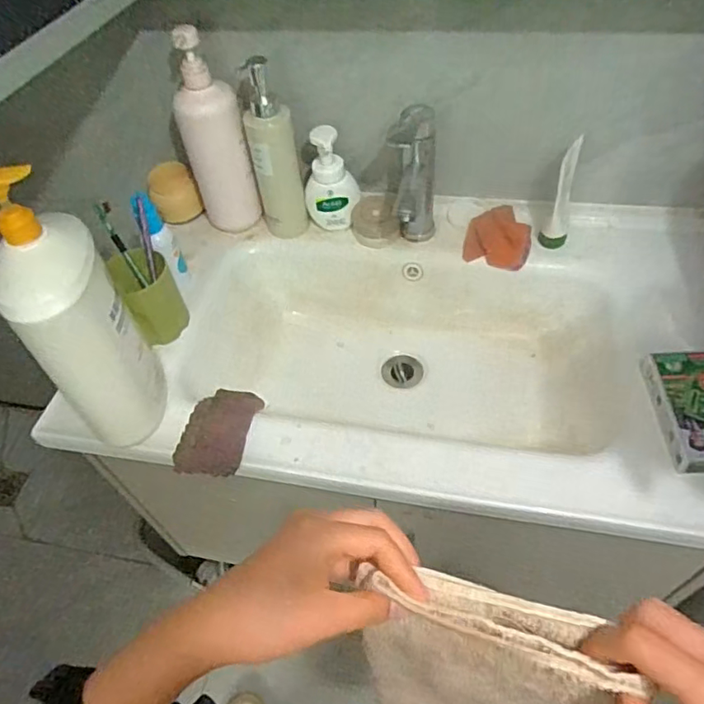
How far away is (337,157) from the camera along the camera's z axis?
776 millimetres

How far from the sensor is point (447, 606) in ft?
0.994

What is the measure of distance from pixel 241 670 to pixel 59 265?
42.99 inches

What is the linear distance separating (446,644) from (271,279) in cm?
63.4

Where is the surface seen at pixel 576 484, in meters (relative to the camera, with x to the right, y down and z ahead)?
(0.230, 0.136, 0.565)

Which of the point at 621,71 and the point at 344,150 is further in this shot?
the point at 344,150

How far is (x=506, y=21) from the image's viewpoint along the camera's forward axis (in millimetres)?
647

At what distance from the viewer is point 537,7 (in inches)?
24.68

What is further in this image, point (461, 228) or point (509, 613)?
point (461, 228)

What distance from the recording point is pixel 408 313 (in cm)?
86.5

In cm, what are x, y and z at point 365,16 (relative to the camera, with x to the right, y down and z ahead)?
(1.7, -41.8, 68.8)

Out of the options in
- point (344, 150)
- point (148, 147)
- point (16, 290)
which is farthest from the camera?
point (148, 147)

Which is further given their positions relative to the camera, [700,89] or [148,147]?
[148,147]

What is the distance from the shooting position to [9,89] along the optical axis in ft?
1.579

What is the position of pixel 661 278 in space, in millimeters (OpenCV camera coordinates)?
(407, -97, 725)

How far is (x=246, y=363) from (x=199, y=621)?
1.719ft

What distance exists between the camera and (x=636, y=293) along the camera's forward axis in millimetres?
714

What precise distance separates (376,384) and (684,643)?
0.582 m

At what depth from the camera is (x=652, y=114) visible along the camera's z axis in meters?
0.696

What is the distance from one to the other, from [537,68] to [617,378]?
0.387 m

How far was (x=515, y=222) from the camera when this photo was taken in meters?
0.790

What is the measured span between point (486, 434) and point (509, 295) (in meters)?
0.206

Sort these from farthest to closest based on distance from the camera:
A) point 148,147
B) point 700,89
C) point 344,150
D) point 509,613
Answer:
point 148,147, point 344,150, point 700,89, point 509,613
